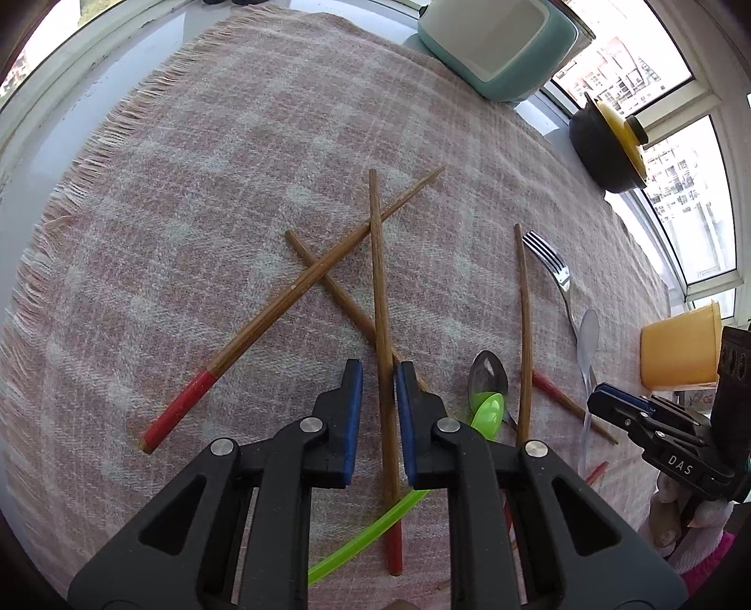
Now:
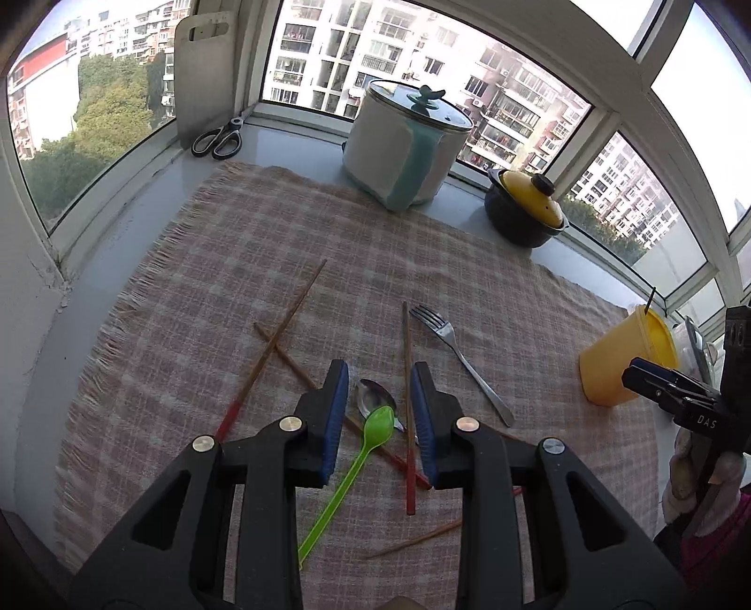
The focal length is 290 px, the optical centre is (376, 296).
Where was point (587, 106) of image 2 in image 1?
[687, 73]
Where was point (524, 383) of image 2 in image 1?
[609, 355]
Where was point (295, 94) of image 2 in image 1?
out of view
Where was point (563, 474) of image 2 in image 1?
on the gripper
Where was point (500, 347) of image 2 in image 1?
[596, 308]
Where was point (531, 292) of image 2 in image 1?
[614, 244]
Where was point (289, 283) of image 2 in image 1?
[354, 163]
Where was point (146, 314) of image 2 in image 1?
[85, 220]
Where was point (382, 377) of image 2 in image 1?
[495, 340]
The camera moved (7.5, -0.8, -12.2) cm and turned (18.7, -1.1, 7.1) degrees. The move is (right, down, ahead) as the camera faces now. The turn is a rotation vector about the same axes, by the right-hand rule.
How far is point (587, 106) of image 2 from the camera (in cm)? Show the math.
In image 1: (687, 73)
Lens distortion: too large to triangulate
Depth ≈ 37.2 cm
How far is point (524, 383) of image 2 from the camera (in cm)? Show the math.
In image 1: (609, 355)
Lens distortion: too large to triangulate
Depth ≈ 31.8 cm
